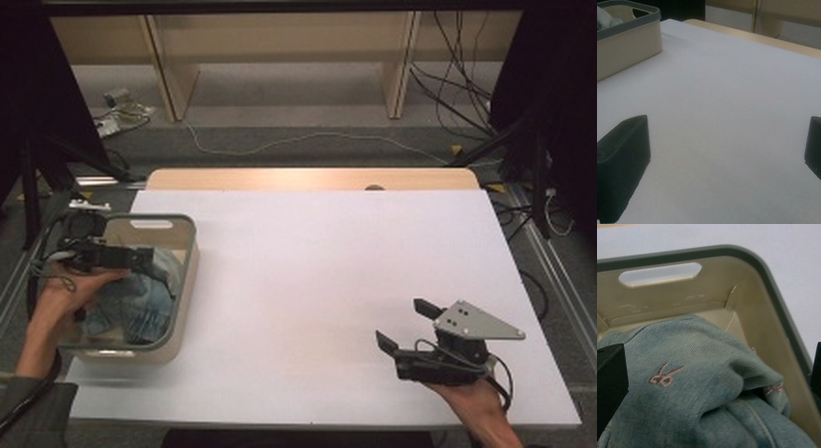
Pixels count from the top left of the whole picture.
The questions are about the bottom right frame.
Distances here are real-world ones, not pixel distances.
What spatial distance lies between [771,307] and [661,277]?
0.572ft

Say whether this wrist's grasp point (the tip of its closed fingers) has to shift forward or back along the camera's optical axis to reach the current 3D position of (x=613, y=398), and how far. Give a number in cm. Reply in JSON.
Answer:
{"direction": "back", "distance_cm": 3.9}

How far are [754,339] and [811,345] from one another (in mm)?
91

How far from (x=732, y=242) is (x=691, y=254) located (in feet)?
0.560

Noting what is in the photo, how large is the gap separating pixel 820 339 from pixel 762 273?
0.144 metres

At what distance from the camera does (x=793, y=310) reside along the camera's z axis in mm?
290

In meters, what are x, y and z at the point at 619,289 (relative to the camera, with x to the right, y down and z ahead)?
(-0.089, -0.046, 0.200)

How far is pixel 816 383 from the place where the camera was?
0.091m

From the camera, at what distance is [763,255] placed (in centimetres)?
32.7

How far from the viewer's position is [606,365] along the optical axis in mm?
70

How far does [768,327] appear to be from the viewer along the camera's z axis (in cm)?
19.6

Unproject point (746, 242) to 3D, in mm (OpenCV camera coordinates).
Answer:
(61, -155, 335)

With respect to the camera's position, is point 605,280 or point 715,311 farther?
point 715,311

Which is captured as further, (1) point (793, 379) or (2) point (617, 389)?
(1) point (793, 379)

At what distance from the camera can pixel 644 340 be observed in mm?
163

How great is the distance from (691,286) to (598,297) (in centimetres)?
9.6

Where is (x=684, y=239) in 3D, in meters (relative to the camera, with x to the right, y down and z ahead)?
(-0.040, -0.156, 0.324)

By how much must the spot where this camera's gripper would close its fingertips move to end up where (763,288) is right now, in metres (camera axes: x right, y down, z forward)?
(0.045, -0.052, 0.079)

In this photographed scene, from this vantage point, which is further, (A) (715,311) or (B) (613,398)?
(A) (715,311)

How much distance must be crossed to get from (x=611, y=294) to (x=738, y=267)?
131 millimetres

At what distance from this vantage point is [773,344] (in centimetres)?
19.3

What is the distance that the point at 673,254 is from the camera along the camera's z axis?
0.187 m

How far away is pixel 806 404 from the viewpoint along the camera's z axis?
15.9 centimetres

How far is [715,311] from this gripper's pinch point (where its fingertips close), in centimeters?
16.5

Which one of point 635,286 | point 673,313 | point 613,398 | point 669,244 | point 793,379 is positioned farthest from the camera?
point 669,244

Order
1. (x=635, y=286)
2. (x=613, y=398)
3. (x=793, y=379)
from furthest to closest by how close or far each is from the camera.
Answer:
(x=635, y=286), (x=793, y=379), (x=613, y=398)

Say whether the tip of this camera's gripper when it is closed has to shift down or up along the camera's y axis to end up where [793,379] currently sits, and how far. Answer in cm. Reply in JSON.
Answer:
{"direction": "down", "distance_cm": 2.8}
